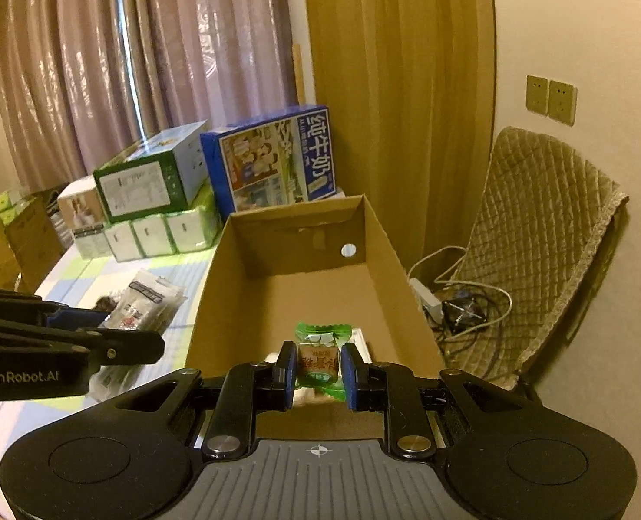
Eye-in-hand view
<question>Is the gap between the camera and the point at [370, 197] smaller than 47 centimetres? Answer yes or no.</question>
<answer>No</answer>
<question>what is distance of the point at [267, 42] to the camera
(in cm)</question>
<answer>125.5 centimetres</answer>
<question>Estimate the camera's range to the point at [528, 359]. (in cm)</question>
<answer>59.8 centimetres</answer>
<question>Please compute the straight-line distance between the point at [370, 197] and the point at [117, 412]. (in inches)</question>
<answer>33.9 inches</answer>
